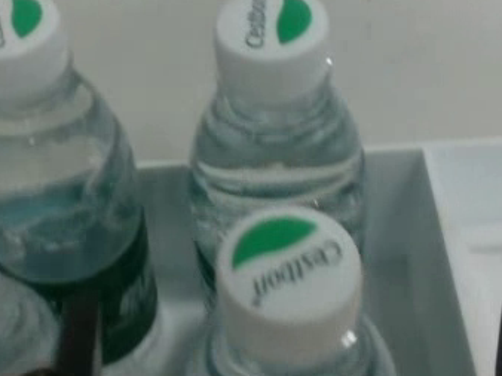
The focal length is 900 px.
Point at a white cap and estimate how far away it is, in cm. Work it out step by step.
Location: (288, 278)
Edges: (289, 207), (289, 366)
Apparent span = 366 - 207 = 159 px
Actual span ≈ 3.6 cm
Distance = focal length * actual span / apparent span = 900 * 3.6 / 159 = 20.4 cm
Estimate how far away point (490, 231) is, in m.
0.322
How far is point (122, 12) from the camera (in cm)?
54.6
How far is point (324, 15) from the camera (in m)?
0.245
